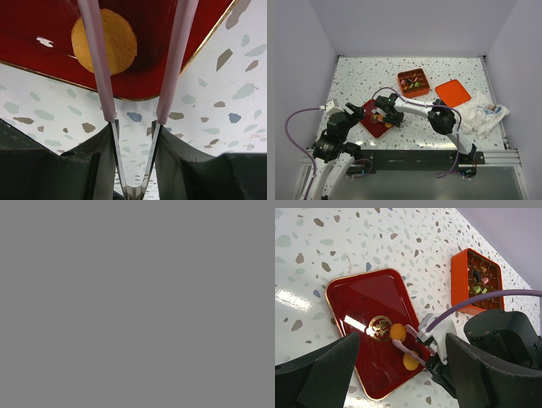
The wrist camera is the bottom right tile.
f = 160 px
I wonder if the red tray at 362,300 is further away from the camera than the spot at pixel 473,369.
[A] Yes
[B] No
[A] Yes

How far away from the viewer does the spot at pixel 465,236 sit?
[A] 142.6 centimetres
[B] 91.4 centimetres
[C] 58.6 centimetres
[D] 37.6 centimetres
[C] 58.6 centimetres

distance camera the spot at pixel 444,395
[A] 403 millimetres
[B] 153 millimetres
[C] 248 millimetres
[A] 403 millimetres

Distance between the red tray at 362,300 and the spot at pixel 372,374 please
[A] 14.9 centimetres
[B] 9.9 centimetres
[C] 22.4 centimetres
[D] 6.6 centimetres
[A] 14.9 centimetres

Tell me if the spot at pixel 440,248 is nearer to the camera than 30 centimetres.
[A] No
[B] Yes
[A] No

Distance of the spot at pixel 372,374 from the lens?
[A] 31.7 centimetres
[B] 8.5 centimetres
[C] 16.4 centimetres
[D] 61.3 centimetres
[A] 31.7 centimetres

